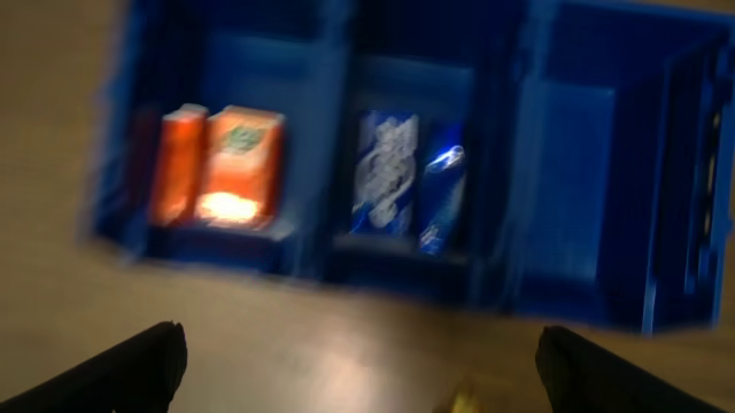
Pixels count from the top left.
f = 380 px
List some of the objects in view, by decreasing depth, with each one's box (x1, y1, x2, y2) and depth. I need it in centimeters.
- blue plastic bin: [92, 0, 735, 332], 26.1 cm
- blue snack packet: [351, 111, 418, 236], 23.1 cm
- blue snack packet: [418, 123, 466, 255], 22.9 cm
- orange snack packet: [196, 107, 285, 228], 21.7 cm
- orange snack packet: [149, 104, 207, 226], 20.7 cm

